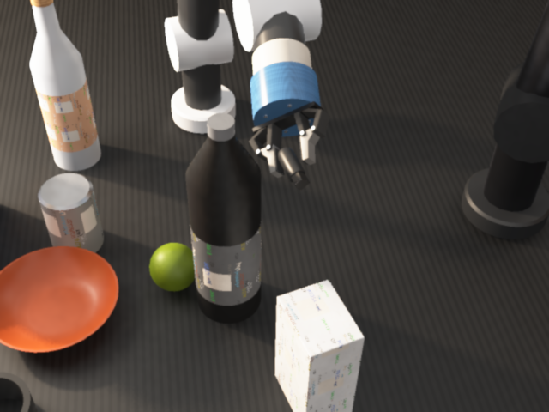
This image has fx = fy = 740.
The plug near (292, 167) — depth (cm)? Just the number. 84.3
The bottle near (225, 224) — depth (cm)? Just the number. 85.8
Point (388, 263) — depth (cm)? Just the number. 107.5
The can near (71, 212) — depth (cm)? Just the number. 100.0
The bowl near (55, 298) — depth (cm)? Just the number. 101.7
